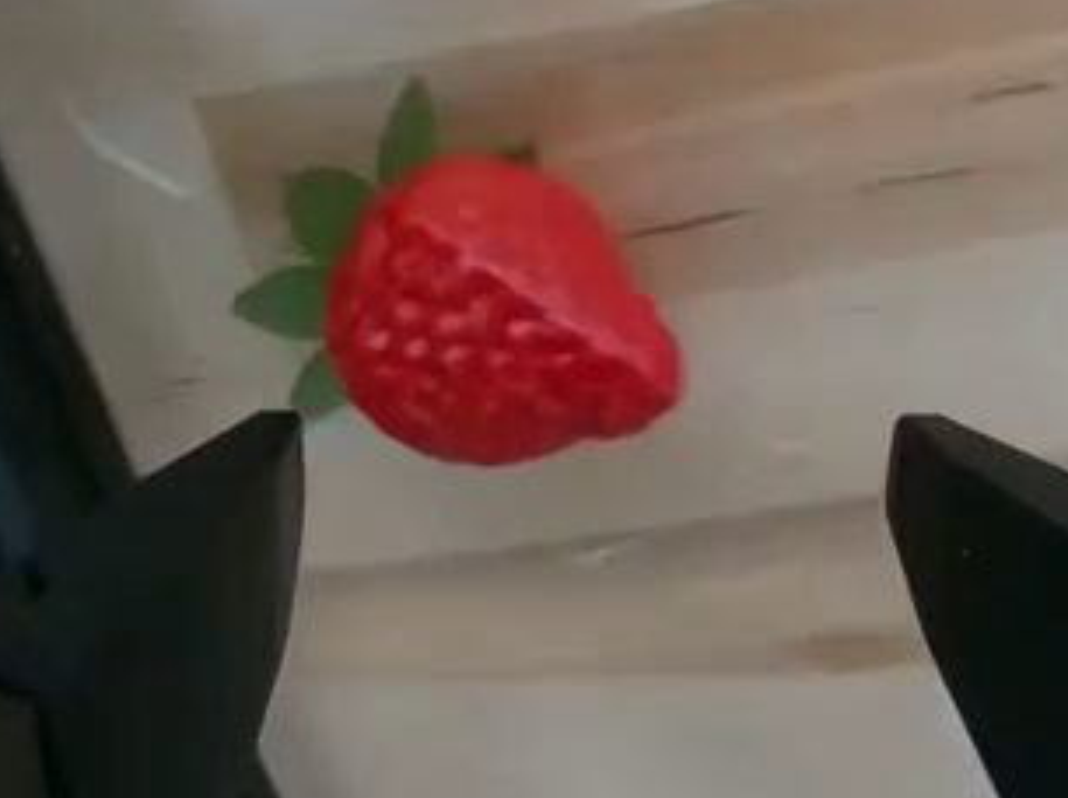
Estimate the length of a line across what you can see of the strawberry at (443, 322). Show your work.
Real span ≈ 3.1 cm
Opposite edges: (348, 397), (590, 207)
Apparent span = sqrt((590 - 348)^2 + (397 - 207)^2) = 308 px
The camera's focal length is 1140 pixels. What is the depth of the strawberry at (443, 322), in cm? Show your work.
Depth = focal length * real span / apparent span = 1140 * 3.1 / 308 = 11.5 cm
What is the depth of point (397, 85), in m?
0.129
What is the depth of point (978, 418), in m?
0.132
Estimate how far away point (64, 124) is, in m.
0.141
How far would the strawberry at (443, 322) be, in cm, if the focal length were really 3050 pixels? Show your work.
Depth = focal length * real span / apparent span = 3050 * 3.1 / 308 = 30.7 cm
